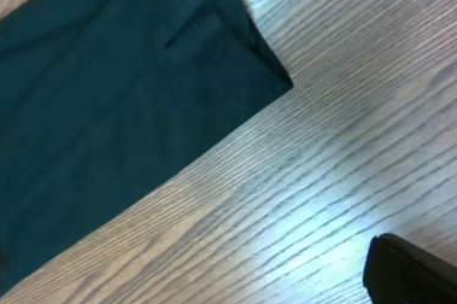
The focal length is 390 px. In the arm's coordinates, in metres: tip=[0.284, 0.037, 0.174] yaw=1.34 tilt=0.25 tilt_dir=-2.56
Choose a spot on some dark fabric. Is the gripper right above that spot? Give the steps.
Dark fabric: pixel (62, 116)
Where the gripper would land: (231, 99)
Offset right in the image ~ -0.127 m
Offset up in the image ~ -0.022 m
Image right, in the arm's axes = (cos(yaw), sin(yaw)) = (cos(1.34), sin(1.34)) = (0.229, 0.973)
Image up, in the arm's axes = (-sin(yaw), cos(yaw)) = (-0.973, 0.229)
Move = offset right * image right + offset up * image up = -0.127 * (0.229, 0.973) + (-0.022) * (-0.973, 0.229) = (-0.008, -0.129) m
Goal = tip + move = (0.284, 0.037) + (-0.008, -0.129) = (0.276, -0.092) m
Length of the move = sqrt((-0.008)**2 + (-0.129)**2) = 0.129 m
Lined up (within 0.02 m)? 0.129 >= 0.02, so no
